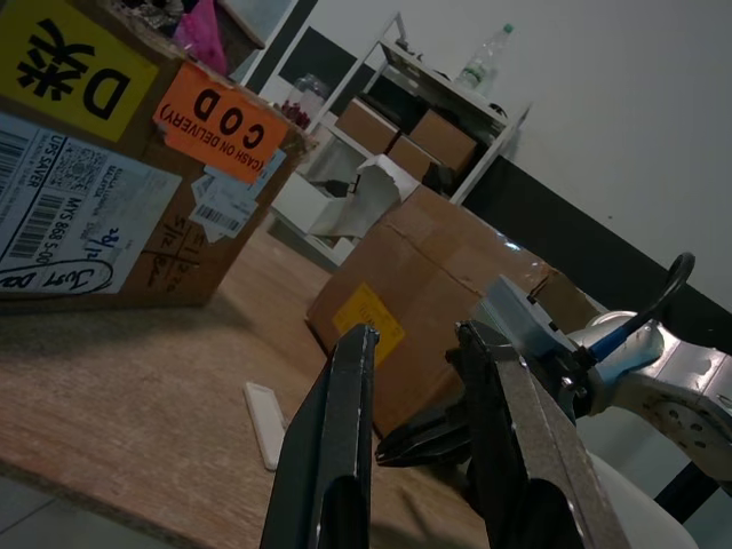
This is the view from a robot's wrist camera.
Who is nearer to the camera, the surface at (699,420) or the surface at (65,471)?
Answer: the surface at (65,471)
How much further from the lens than the surface at (46,507) is the surface at (412,270) in inches?
Answer: approx. 11.3 inches
Does the surface at (175,315) appear deeper in the image than the surface at (547,462)?
Answer: yep
If I'm looking through this camera, how far away is the surface at (185,71) in inches?
Answer: approx. 10.4 inches
Tell me how far it is between the surface at (65,471) and the surface at (175,315). (in inches)
Answer: approx. 7.2 inches
